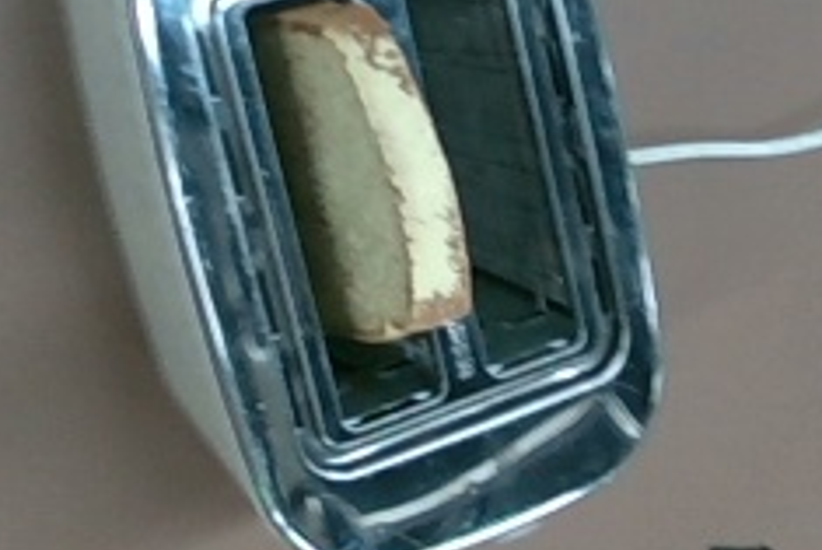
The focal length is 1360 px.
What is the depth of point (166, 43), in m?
0.40
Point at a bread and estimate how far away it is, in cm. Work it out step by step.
Pixel: (358, 138)
Edges: (325, 5), (408, 335)
Span in pixels = √((408 − 325)² + (335 − 5)²) = 340 px
True span ≈ 10.0 cm
Distance = focal length × true span ÷ span in pixels = 1360 × 10.0 ÷ 340 = 40.0 cm
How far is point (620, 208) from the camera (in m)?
0.46
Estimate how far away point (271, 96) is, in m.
0.45
